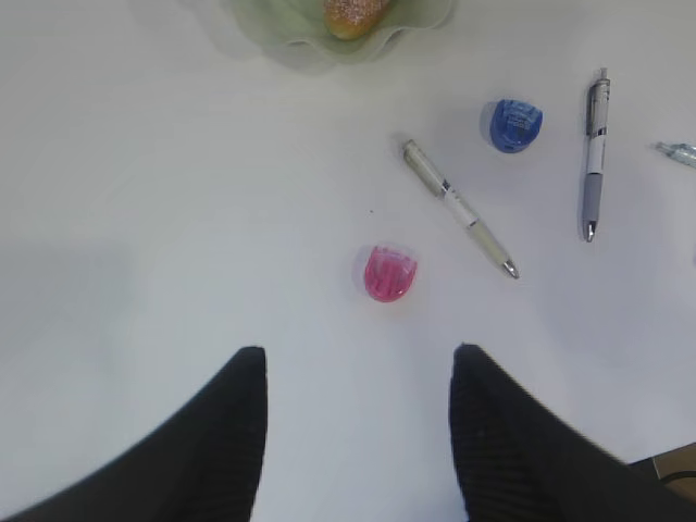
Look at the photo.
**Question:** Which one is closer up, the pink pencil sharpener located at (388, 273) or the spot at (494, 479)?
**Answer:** the spot at (494, 479)

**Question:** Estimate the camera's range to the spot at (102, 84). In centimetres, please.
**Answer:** about 44 cm

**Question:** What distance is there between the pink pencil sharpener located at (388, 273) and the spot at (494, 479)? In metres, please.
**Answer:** about 0.32 m

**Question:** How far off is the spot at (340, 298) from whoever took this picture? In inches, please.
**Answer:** about 16 in

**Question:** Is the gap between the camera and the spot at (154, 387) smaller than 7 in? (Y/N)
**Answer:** N

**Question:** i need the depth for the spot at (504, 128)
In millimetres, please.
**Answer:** about 429 mm

